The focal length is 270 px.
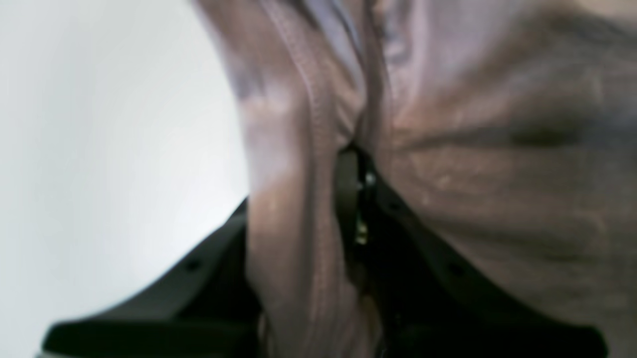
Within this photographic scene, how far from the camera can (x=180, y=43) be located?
0.416 ft

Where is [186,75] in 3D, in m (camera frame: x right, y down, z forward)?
(-0.066, -0.051, 0.129)

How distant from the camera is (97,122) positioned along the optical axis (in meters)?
0.139

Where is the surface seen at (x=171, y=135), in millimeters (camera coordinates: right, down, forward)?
(-76, -23, 134)

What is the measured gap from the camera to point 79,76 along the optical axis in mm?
136

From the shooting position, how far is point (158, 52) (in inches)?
5.09

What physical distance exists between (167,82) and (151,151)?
0.118 feet

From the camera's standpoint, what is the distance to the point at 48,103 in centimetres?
14.1

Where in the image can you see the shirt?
[498, 163]

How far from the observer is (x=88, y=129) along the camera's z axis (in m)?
0.140

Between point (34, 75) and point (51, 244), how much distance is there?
94mm

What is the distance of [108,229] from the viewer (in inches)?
5.81

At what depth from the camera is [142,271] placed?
0.489 feet

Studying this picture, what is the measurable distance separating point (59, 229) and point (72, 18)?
0.114m

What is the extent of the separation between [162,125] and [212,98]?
1.19 inches
